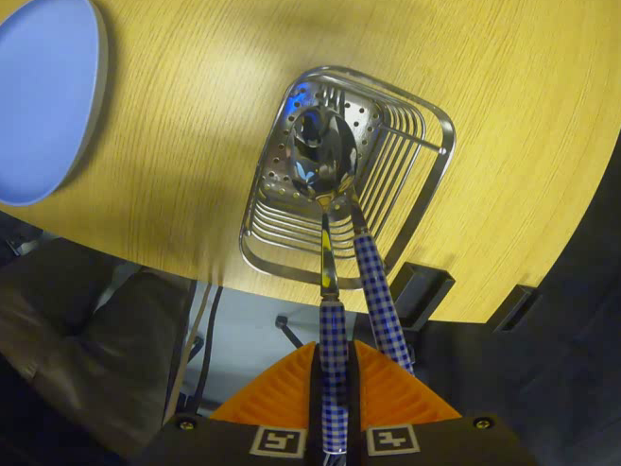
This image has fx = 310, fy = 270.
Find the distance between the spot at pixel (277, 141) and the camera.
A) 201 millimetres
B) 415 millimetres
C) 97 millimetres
A) 201 millimetres
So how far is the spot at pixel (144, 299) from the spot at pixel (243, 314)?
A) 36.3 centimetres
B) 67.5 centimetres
B) 67.5 centimetres
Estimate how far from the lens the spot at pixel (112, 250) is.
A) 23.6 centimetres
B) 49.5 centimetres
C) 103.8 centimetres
A) 23.6 centimetres
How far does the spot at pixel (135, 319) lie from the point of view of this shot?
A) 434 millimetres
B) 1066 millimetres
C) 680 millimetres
A) 434 millimetres
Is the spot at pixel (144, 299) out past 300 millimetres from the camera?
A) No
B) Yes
B) Yes
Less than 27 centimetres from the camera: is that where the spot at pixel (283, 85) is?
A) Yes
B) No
A) Yes
